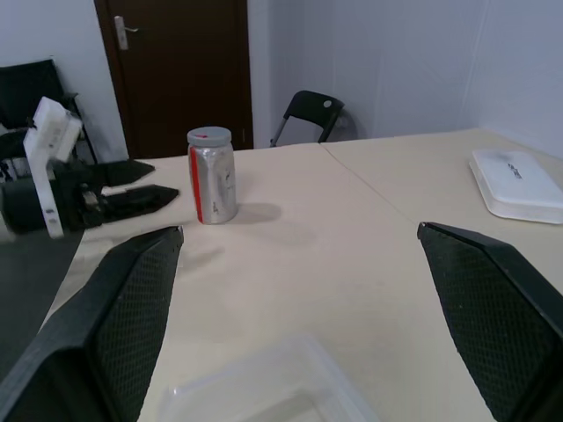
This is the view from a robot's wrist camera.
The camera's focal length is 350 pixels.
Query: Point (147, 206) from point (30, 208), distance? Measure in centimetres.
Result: Just about 10.6 centimetres.
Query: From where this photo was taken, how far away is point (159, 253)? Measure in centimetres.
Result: About 8.4 centimetres.
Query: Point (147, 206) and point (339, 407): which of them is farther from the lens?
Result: Point (147, 206) is farther.
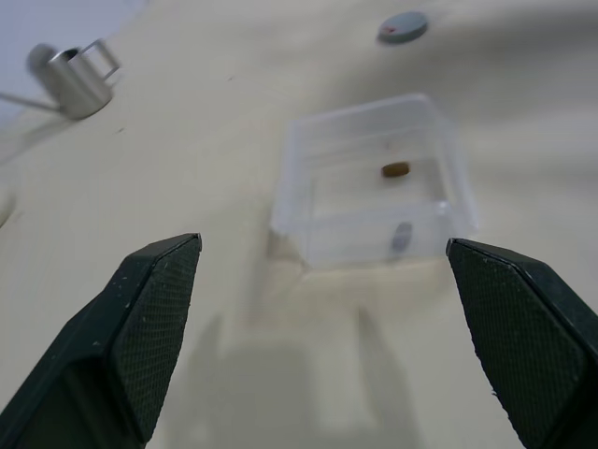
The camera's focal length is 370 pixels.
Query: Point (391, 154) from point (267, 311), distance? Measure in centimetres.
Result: Just about 14.6 centimetres.
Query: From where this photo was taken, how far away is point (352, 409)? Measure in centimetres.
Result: About 17.0 centimetres.
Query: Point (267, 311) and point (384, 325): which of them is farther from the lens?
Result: Point (267, 311) is farther.
